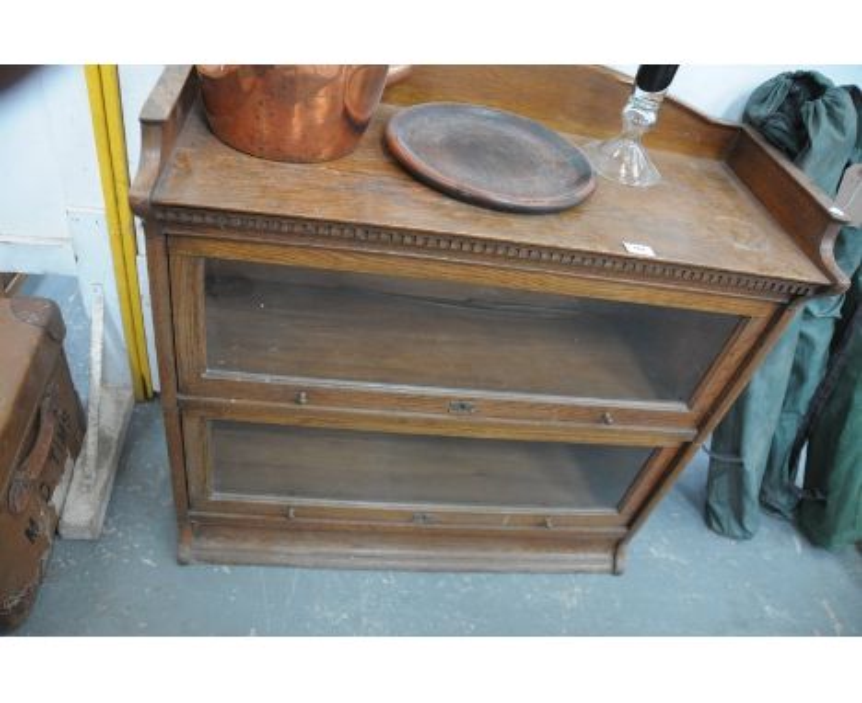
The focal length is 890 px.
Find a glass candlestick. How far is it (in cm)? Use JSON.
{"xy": [634, 126], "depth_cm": 128.5}
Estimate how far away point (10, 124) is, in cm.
139.4
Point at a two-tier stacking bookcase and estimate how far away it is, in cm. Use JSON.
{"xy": [459, 332], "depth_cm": 128.9}
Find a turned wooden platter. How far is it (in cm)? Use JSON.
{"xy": [490, 157], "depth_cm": 120.8}
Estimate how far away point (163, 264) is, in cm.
108.8
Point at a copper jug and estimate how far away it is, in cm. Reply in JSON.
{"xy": [293, 107], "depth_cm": 106.1}
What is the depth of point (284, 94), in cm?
104.3
